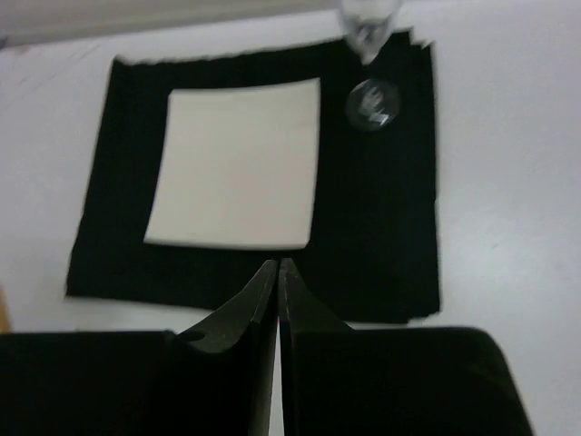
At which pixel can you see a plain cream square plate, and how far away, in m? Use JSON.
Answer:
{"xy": [238, 173], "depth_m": 0.456}

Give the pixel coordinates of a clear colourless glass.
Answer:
(372, 102)

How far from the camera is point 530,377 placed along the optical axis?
1.120 ft

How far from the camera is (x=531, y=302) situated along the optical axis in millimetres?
357

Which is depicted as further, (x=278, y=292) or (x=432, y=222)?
(x=432, y=222)

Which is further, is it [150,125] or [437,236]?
[150,125]

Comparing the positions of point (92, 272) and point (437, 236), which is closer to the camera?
point (437, 236)

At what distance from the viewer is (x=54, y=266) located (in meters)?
0.500

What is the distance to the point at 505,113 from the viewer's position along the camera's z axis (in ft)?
1.344

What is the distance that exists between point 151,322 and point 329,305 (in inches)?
8.93

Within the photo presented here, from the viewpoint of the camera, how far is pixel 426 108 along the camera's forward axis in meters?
0.420

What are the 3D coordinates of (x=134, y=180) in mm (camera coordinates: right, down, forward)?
(-215, -55, 487)

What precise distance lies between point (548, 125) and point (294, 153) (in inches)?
11.36

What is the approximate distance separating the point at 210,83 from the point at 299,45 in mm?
135

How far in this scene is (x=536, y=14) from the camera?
0.431 metres

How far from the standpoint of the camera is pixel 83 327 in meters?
0.465

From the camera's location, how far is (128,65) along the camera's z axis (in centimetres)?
54.4

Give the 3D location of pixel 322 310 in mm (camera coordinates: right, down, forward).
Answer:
(8, 23, 92)

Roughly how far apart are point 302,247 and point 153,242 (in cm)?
19.7
